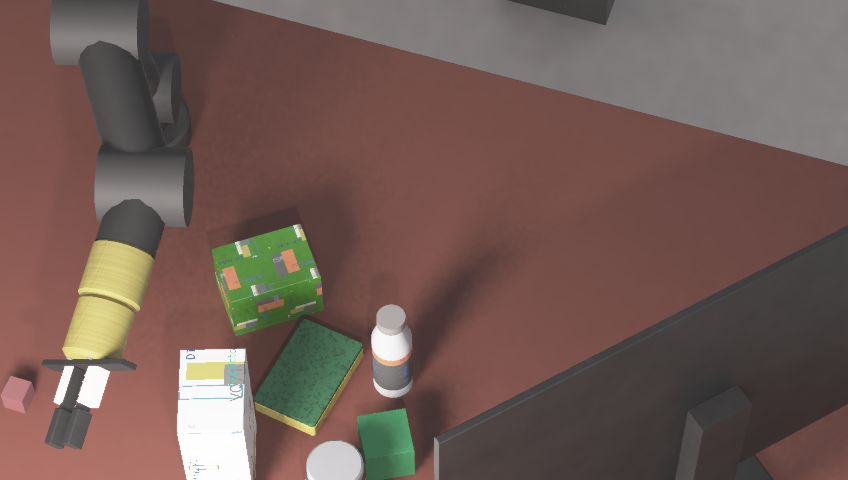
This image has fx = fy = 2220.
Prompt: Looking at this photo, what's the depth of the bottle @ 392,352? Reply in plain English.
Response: I'd say 7.6ft.

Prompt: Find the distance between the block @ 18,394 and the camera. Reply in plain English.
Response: The camera is 7.7ft from the block @ 18,394.

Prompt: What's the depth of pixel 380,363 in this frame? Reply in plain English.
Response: Maybe 7.6ft.

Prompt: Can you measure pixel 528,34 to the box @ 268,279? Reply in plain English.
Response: Around 4.3ft, point to point.

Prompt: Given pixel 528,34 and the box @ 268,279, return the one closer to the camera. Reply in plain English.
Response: The box @ 268,279 sits closer.

